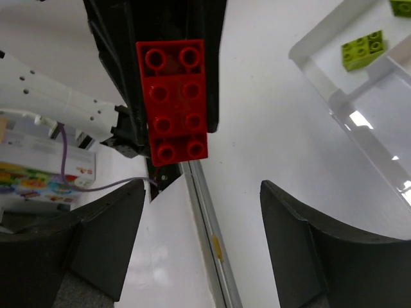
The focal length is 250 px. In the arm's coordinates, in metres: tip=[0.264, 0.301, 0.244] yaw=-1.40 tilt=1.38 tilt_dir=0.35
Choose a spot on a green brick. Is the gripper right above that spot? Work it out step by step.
Green brick: pixel (363, 50)
Where the gripper would land: (333, 227)
Gap right in the image ≈ 0.086 m
Gap up in the image ≈ 0.201 m
Image right, in the arm's axes = (cos(yaw), sin(yaw)) = (cos(-1.40), sin(-1.40)) = (0.170, -0.985)
Image up, in the arm's axes = (-sin(yaw), cos(yaw)) = (0.985, 0.170)
Move = gap right × image right + gap up × image up = 0.086 × (0.170, -0.985) + 0.201 × (0.985, 0.170) = (0.213, -0.051) m
Goal = tip + move = (0.264, 0.301) + (0.213, -0.051) = (0.477, 0.250) m
Distance to move = √(0.213² + (-0.051)²) = 0.219 m
Lined up (within 0.02 m)? 0.219 ≥ 0.02, so no
